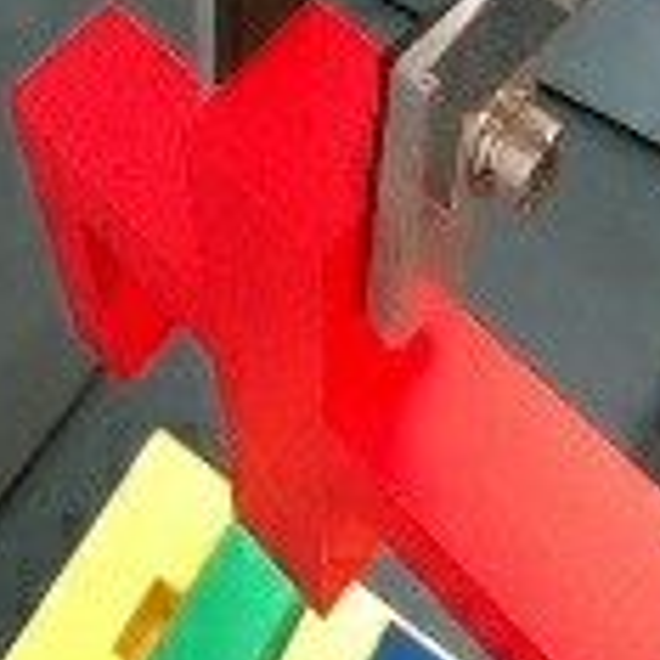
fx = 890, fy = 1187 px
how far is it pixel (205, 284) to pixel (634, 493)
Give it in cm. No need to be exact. About 8 cm apart.
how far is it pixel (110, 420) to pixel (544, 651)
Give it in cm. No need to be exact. About 38 cm apart.
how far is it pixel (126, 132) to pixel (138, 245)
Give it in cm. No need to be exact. About 2 cm apart.
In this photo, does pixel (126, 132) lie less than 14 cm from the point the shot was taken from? no
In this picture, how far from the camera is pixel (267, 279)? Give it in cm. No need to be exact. It's roughly 15 cm from the lens.
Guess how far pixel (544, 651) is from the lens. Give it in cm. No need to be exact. Roughly 14 cm from the viewpoint.
